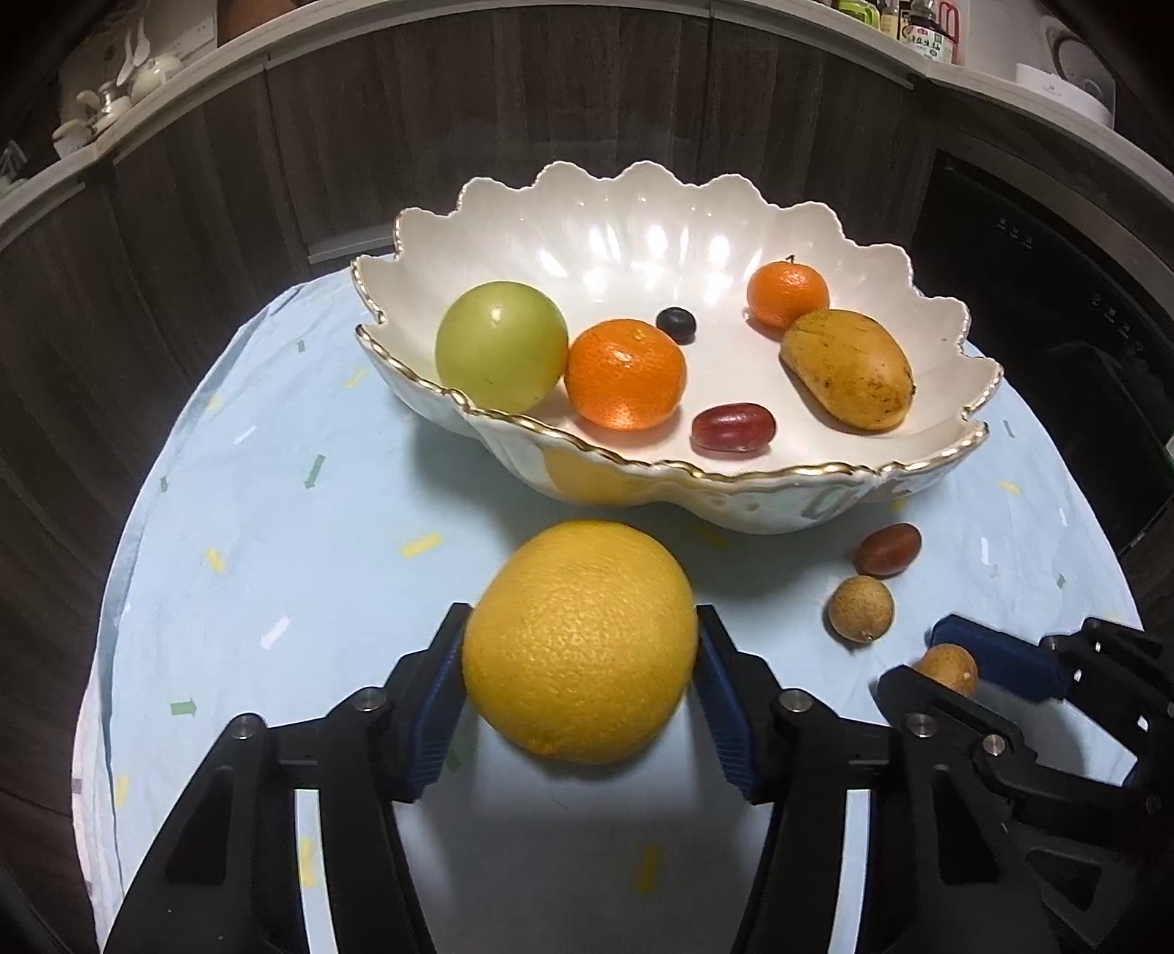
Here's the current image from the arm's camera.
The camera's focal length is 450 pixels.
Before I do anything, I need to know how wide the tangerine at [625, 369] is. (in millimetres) Approximately 44 millimetres.
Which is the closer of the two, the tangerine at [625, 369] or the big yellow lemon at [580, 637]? The big yellow lemon.
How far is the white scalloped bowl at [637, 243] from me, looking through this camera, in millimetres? Approximately 257 millimetres.
